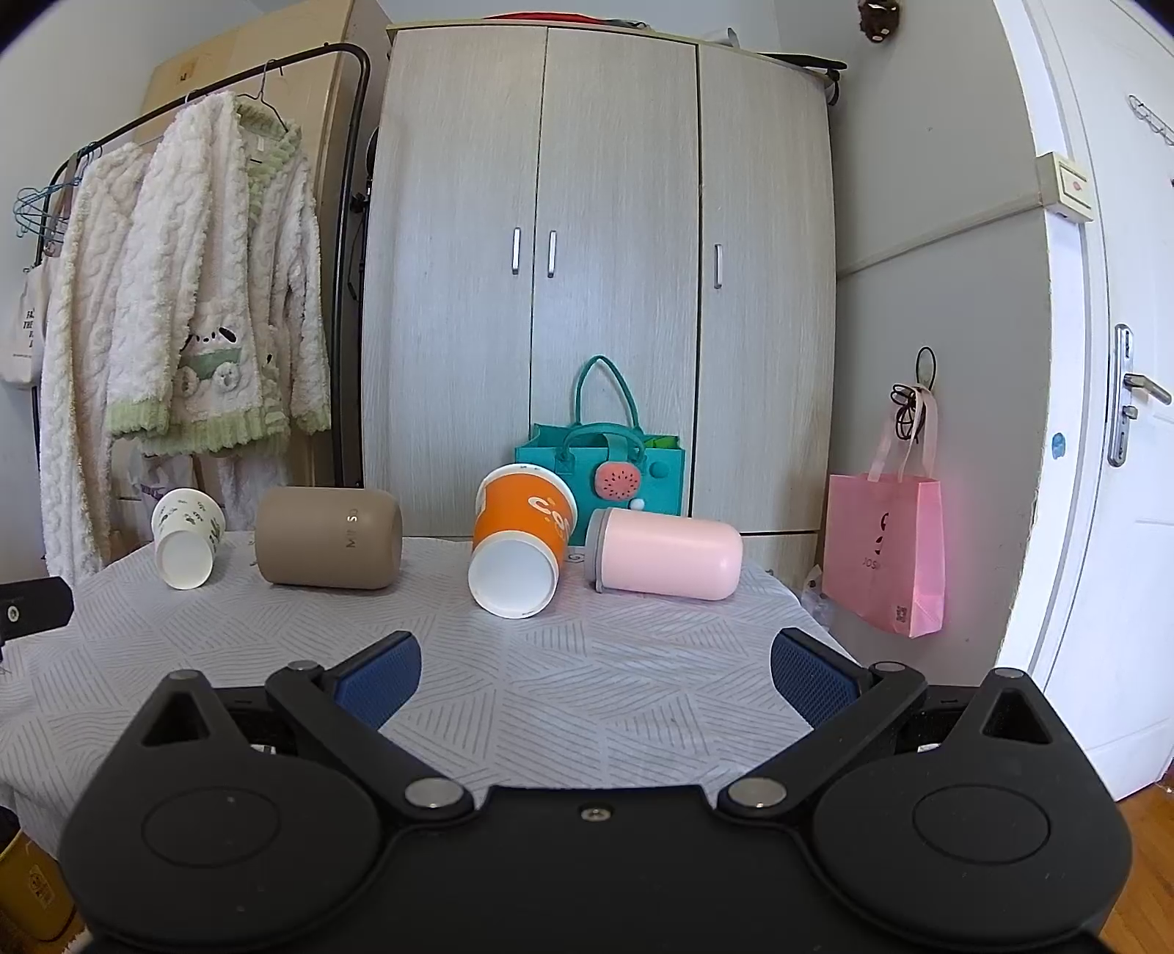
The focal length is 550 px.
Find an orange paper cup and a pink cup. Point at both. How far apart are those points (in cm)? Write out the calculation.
Orange paper cup: pixel (527, 511), depth ≈ 39.0 cm
Pink cup: pixel (637, 551), depth ≈ 39.5 cm
Gap in the image plane ≈ 8.4 cm
Depth gap = 39.5 - 39.0 = 0.5 cm
Distance = √(gap in the image plane² + depth gap²) = √(8.4² + 0.5²) = 8.4 cm
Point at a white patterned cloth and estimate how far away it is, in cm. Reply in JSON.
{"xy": [605, 690], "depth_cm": 27.9}
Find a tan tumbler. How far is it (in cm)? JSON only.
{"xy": [340, 538], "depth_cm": 35.4}
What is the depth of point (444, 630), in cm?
33.6
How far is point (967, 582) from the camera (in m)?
0.73
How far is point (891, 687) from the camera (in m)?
0.08
